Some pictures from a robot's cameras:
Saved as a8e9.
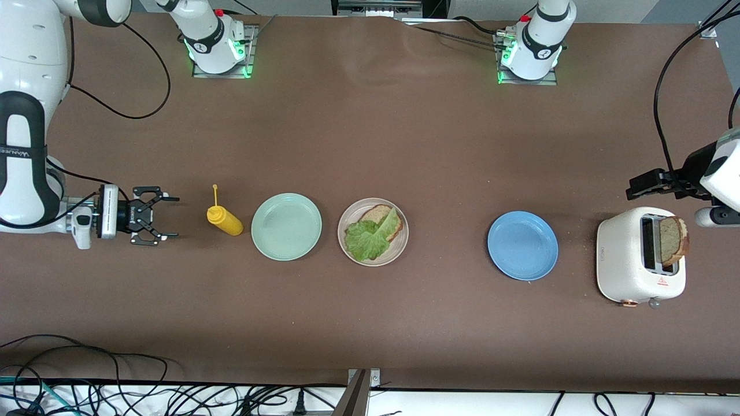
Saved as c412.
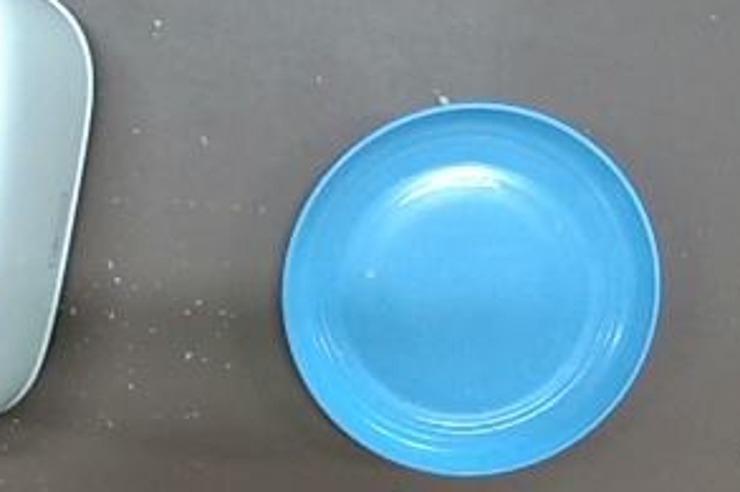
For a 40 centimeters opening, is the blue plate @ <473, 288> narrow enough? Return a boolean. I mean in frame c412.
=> true
